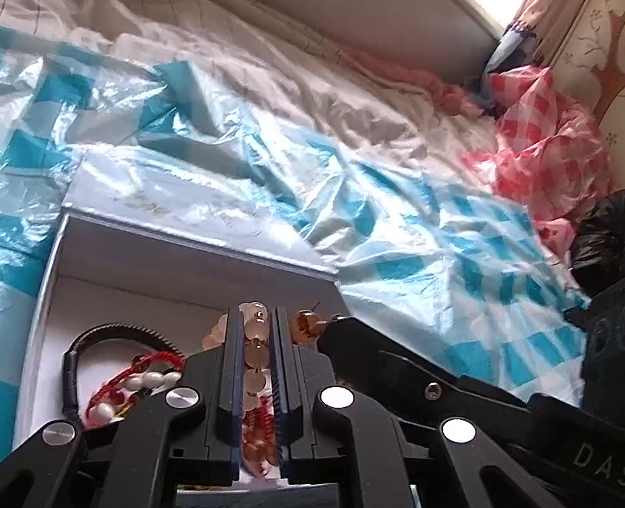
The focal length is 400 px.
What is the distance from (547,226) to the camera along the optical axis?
0.876 meters

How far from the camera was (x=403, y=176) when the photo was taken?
0.642 meters

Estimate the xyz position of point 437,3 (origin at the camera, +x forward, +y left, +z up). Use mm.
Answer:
(1040, -426, 767)

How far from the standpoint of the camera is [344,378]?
12.5 centimetres

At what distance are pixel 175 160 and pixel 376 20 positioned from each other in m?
0.929

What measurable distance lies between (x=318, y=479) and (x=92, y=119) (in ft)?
1.176

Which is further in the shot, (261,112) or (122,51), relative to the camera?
(261,112)

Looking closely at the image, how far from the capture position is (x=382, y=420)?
0.255ft

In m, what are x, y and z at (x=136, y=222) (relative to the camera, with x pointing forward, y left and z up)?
(0.201, 0.095, 0.016)

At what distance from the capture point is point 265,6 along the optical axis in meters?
0.857

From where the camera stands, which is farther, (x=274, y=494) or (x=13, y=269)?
(x=13, y=269)

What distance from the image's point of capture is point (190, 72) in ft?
1.316

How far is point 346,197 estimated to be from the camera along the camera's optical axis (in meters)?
0.453

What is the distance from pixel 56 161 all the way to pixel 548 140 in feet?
3.895

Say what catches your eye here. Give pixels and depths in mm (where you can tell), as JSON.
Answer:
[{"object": "black cord bracelet", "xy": [95, 339]}, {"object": "pale pink bead bracelet", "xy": [257, 362]}, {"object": "open white box", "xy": [189, 268], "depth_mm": 225}]

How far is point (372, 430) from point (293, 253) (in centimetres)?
20.7

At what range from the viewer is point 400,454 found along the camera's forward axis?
0.067 metres

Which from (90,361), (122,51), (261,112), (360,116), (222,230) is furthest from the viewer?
(360,116)
